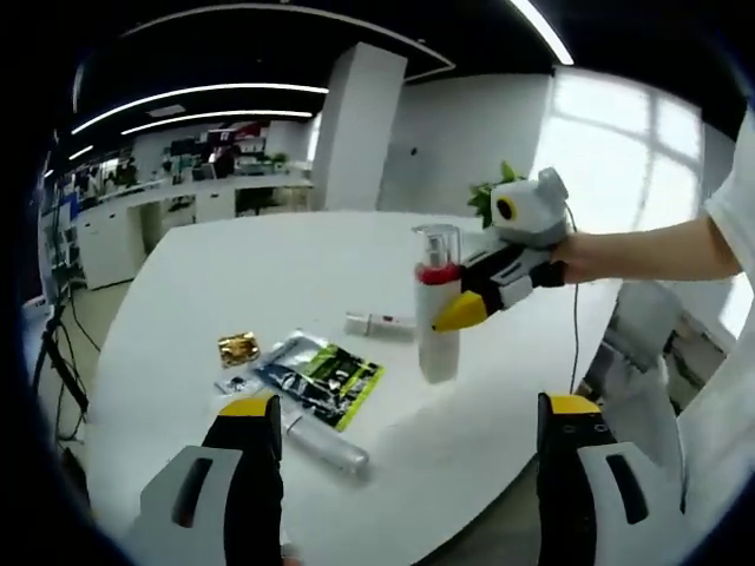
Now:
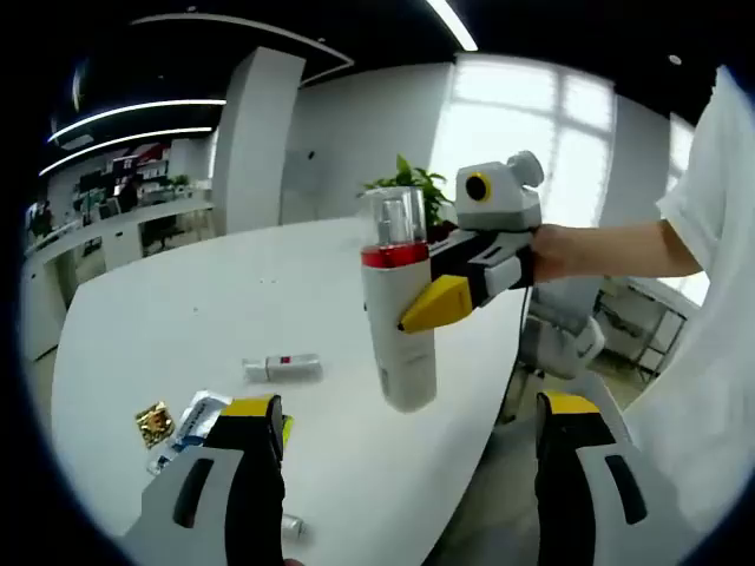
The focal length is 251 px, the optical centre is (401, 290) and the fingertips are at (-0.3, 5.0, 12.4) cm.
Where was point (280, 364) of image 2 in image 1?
[382, 322]
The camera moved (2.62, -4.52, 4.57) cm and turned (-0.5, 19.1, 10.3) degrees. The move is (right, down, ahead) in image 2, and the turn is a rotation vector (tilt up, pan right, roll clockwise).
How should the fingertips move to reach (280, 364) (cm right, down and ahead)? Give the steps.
Match in image 1: (382, 322)
Lens distortion: too large to triangulate
Estimated depth ≈ 31.7 cm
Right of the camera ≈ -17.4 cm
Down from the camera ≈ 10.7 cm
From the fingertips = (right, down, depth) - fingertips = (-17.4, 10.7, 31.7) - (-0.3, 5.0, 12.4) = (-17.1, 5.7, 19.3) cm
Would the fingertips close on that exact spot? no
